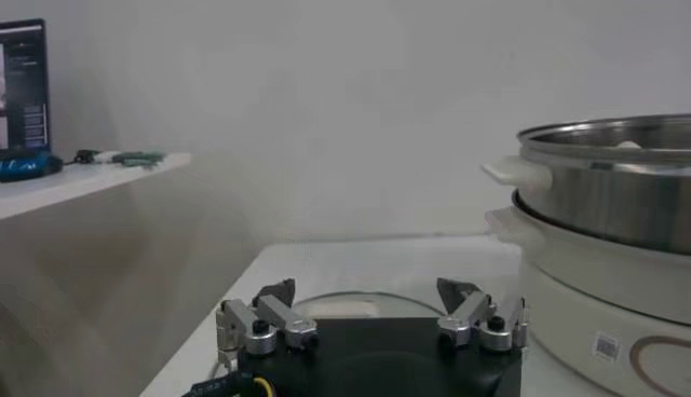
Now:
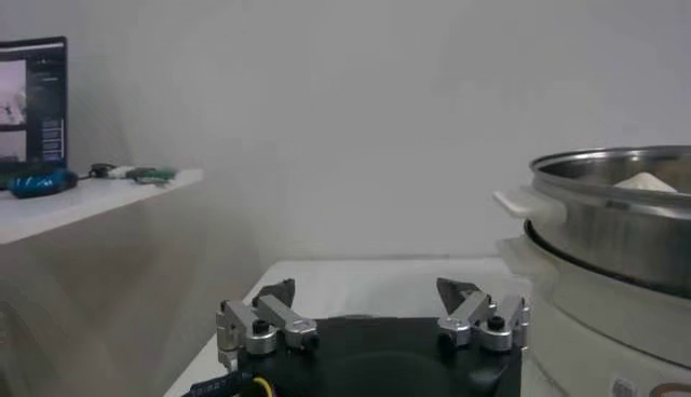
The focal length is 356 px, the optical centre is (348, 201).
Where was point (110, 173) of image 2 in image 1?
[96, 157]
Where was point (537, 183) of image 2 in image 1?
[523, 152]
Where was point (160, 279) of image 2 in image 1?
[152, 267]
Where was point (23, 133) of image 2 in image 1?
[4, 119]
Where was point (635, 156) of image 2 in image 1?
[617, 127]
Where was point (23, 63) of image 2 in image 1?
[1, 47]
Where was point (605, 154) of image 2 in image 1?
[589, 126]
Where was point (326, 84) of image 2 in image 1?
[314, 64]
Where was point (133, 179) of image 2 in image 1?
[119, 163]
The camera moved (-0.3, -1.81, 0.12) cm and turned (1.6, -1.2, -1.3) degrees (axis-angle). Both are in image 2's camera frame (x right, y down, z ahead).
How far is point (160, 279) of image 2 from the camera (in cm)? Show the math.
In image 1: (152, 267)
Lens distortion: small
Corrected for the turn = (152, 267) rotated by (-1.6, 1.2, 1.3) degrees = (159, 272)
Disparity in y = 272 - 279 = -7 px, too small to triangulate
Depth ≈ 81.2 cm
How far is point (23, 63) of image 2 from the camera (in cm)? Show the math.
In image 1: (1, 47)
Lens distortion: small
Corrected for the turn = (1, 47) rotated by (-1.6, 1.2, 1.3) degrees = (22, 54)
Disparity in y = 54 - 63 = -9 px, too small to triangulate
Depth ≈ 66.4 cm
